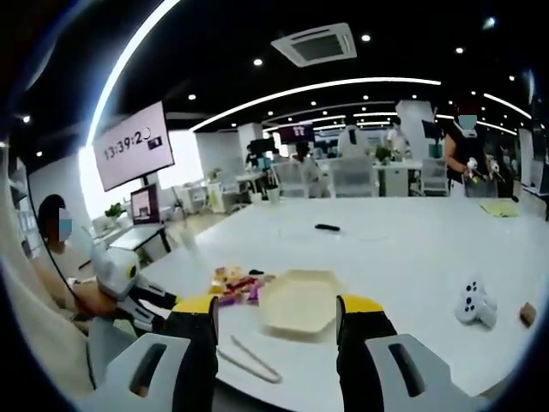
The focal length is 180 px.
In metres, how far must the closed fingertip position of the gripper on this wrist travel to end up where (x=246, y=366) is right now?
0.270

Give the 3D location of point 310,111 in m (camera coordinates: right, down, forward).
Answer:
(1.076, -3.288, 5.155)

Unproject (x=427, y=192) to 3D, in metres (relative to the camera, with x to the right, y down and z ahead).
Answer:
(2.327, -0.315, 2.102)

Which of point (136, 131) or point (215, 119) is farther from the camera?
point (215, 119)

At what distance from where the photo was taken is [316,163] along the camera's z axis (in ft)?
7.580

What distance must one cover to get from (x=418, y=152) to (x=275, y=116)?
453.6 centimetres

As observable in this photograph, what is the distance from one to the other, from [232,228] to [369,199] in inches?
33.98

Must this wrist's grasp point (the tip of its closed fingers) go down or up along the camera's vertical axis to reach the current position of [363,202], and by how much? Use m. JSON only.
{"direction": "up", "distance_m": 0.116}

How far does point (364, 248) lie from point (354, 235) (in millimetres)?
106

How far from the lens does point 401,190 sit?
236.4 cm

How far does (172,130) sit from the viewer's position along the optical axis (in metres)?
4.432

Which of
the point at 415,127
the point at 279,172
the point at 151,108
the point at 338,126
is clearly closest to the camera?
the point at 151,108

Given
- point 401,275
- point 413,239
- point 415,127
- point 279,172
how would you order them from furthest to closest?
point 415,127 > point 279,172 > point 413,239 > point 401,275

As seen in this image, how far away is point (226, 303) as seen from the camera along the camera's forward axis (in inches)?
16.76

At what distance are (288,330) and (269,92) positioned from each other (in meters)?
4.666

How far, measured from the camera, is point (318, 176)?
2.406 m

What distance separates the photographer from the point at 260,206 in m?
1.335

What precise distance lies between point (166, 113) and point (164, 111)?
3866 millimetres

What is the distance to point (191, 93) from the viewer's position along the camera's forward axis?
9.600 ft

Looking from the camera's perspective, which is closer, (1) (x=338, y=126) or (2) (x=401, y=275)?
(2) (x=401, y=275)

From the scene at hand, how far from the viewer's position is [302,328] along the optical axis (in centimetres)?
30.7

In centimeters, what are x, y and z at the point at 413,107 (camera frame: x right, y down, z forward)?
(394.4, -304.9, 347.7)

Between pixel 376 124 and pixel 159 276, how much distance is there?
6640mm

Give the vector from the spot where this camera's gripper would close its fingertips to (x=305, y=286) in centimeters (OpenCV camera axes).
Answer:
(6.3, 13.7, 31.9)

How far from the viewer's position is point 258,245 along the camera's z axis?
72.9cm

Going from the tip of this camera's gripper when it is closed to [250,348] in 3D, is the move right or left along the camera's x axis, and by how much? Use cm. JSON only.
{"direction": "left", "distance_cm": 6.7}

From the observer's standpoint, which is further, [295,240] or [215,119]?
[215,119]
